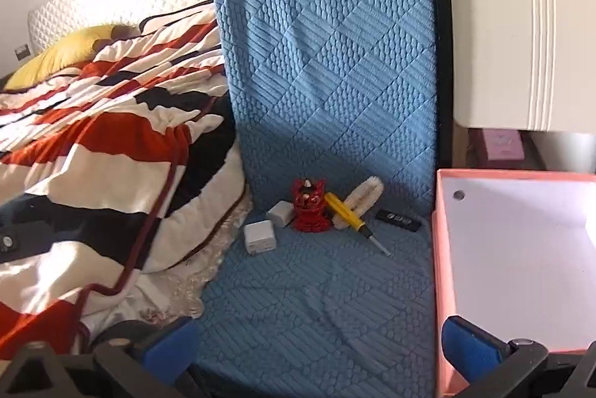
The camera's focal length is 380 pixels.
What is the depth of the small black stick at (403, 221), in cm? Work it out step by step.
True size: about 8.6 cm
Endpoints: (376, 213), (420, 227)
Apparent size = sqrt((420 - 376)^2 + (227 - 213)^2) = 46 px
Distance from the camera = focal length * true size / apparent size = 380 * 8.6 / 46 = 71.0 cm
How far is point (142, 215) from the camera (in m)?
0.490
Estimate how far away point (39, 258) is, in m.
0.413
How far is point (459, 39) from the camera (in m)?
0.484
